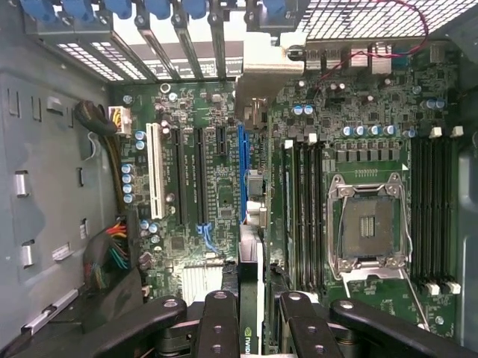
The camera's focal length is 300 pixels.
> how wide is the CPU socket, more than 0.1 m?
No.
